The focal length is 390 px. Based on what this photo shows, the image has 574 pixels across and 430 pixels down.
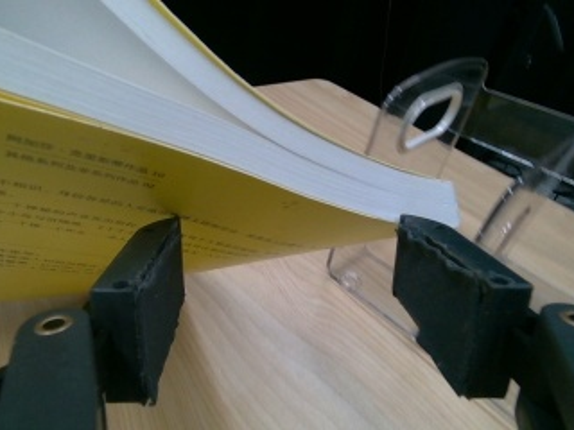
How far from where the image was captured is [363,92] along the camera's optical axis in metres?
1.535

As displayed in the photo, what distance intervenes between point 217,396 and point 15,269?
12.4 centimetres

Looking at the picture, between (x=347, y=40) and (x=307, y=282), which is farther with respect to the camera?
(x=347, y=40)

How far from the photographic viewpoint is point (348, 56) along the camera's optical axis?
148.7 centimetres

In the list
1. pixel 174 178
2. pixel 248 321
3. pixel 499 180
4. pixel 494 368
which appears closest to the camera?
pixel 494 368

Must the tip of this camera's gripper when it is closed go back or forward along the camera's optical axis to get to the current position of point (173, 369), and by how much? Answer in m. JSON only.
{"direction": "forward", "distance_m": 0.110}

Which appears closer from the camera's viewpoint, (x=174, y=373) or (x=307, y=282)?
(x=174, y=373)

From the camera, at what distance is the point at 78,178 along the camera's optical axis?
0.102 metres

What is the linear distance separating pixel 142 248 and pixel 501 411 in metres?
0.246

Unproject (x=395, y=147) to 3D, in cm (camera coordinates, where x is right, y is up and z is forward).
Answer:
(7.1, 4.4, 26.2)

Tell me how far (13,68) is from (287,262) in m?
0.248

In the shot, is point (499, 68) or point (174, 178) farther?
point (499, 68)

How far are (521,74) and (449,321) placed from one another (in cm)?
168.4

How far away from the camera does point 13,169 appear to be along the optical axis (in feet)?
0.309

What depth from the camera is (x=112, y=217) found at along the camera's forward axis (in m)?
0.126

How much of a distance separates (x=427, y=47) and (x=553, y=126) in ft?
4.045

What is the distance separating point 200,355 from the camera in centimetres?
23.3

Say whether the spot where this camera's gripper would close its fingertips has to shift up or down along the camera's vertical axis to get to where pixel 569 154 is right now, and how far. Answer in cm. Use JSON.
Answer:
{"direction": "up", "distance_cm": 4.8}

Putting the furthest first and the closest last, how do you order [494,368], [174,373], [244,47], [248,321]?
[244,47]
[248,321]
[174,373]
[494,368]

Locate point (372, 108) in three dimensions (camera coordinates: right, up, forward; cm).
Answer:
(12.4, 15.8, 58.8)

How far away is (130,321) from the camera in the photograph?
65 millimetres

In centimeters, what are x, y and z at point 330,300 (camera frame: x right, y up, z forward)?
(3.1, -6.1, 28.5)

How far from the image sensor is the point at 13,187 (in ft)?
0.333

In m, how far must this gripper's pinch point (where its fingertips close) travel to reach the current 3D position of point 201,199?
0.030

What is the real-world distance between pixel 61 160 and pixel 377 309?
238mm

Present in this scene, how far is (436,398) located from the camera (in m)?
0.237

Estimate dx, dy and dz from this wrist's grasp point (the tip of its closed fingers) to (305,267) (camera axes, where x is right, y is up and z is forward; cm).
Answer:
(1.4, -3.5, 19.4)
